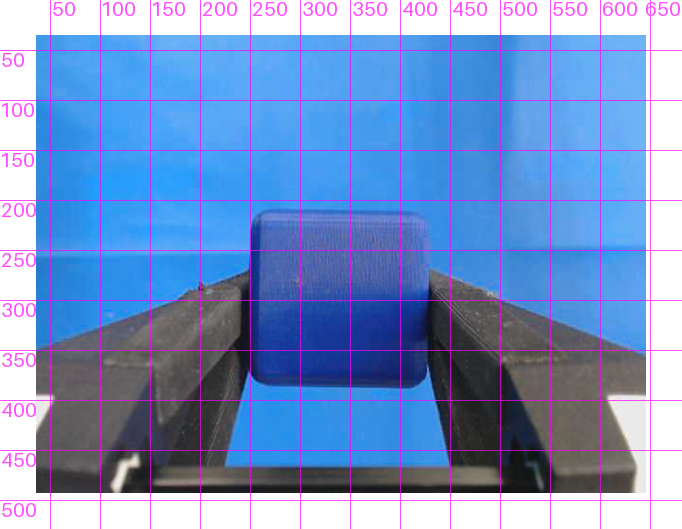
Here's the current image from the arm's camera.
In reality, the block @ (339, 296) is 42 millimetres wide.
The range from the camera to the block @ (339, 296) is 144 millimetres.
